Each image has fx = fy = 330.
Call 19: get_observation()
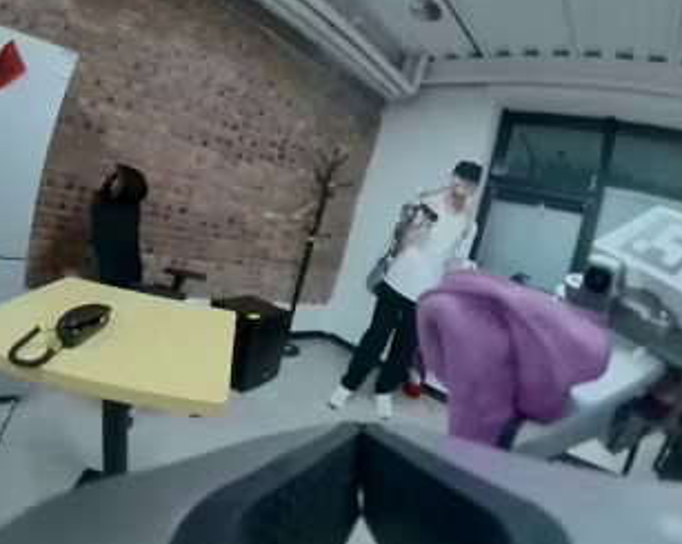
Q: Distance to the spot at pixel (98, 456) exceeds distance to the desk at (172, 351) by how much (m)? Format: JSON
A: {"value_m": 0.36}
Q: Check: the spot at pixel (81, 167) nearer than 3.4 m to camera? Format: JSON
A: {"value": true}
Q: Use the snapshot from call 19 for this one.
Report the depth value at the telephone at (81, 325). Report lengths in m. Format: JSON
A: {"value_m": 0.60}
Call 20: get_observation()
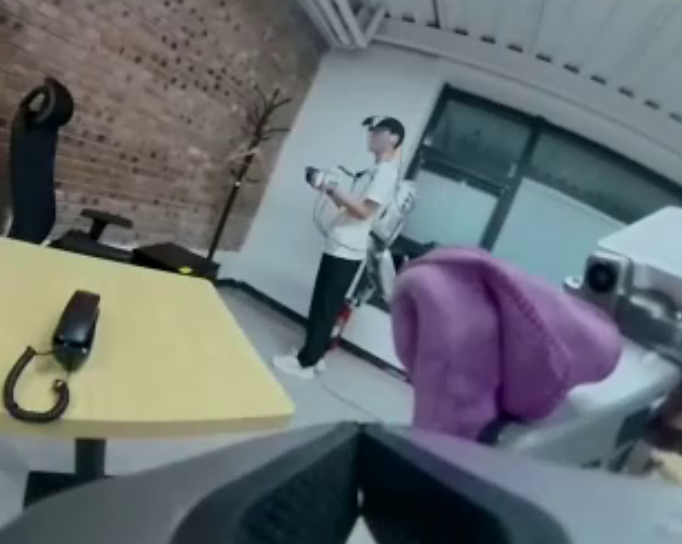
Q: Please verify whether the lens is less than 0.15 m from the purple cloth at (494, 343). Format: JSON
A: {"value": true}
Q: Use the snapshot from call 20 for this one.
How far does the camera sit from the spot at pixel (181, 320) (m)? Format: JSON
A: {"value_m": 0.69}
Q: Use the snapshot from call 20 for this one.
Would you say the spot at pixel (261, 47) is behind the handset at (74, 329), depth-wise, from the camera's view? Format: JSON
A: {"value": true}
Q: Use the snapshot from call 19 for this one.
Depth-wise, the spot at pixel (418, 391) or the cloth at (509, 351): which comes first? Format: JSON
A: {"value": "cloth at (509, 351)"}
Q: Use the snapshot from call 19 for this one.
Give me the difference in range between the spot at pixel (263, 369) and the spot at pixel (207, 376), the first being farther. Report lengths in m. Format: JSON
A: {"value_m": 1.38}
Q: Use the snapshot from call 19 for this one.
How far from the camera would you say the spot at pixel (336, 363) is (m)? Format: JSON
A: {"value_m": 2.79}
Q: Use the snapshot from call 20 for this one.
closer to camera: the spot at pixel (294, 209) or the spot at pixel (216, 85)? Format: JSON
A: {"value": "spot at pixel (216, 85)"}
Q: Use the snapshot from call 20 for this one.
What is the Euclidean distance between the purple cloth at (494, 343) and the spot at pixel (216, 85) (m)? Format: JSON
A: {"value_m": 2.47}
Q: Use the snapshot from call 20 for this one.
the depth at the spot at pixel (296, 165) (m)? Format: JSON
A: {"value_m": 2.98}
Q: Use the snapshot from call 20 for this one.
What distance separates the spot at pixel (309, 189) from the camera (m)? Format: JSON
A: {"value_m": 2.96}
